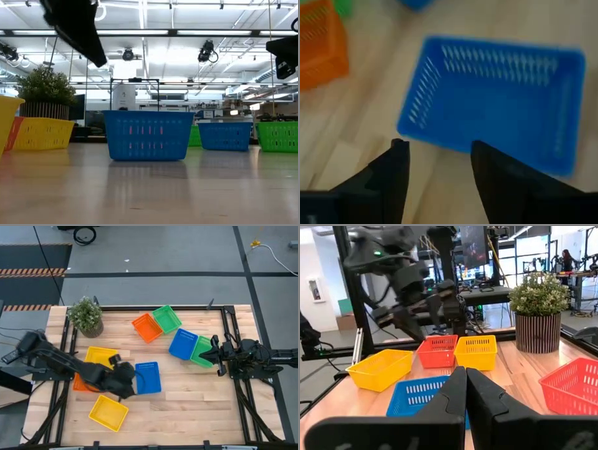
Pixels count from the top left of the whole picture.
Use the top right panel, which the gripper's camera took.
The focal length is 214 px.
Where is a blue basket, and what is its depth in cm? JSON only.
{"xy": [494, 101], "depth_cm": 25.6}
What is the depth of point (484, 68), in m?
0.252
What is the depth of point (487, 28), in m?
0.297
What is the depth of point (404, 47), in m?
0.316
